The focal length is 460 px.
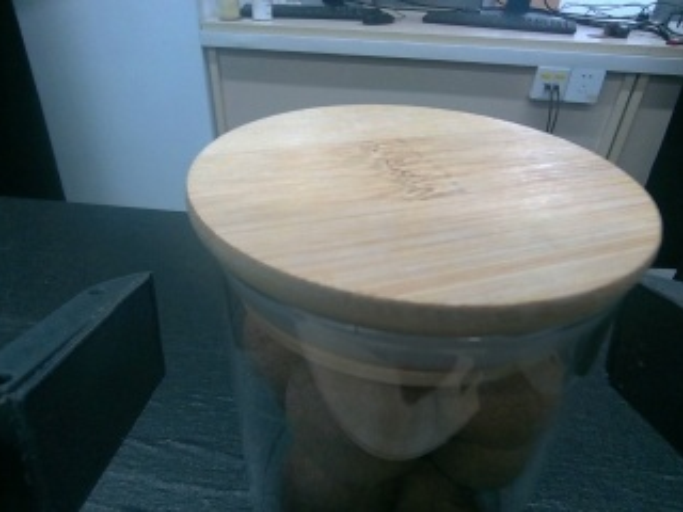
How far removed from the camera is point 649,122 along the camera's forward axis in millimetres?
1289

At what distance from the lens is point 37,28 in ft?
4.485

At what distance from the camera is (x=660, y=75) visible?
4.006 feet

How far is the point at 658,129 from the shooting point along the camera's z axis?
50.95 inches

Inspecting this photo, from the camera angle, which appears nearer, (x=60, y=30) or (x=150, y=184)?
(x=60, y=30)

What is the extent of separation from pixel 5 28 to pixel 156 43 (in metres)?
0.365

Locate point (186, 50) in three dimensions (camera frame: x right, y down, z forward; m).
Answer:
(-0.454, -0.604, 1.354)

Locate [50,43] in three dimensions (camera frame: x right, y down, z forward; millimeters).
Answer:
(-878, -640, 1386)

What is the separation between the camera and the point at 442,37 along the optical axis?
4.199 feet

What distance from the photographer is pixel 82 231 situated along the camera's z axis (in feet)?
0.781

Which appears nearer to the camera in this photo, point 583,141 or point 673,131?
point 673,131

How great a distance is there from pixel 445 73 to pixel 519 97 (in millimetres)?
222

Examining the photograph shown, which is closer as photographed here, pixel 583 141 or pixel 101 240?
pixel 101 240

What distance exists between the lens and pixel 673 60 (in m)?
1.183

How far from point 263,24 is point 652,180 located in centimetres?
113.4

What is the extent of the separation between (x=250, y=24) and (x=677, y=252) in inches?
53.04

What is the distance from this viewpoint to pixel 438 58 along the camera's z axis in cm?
127.5
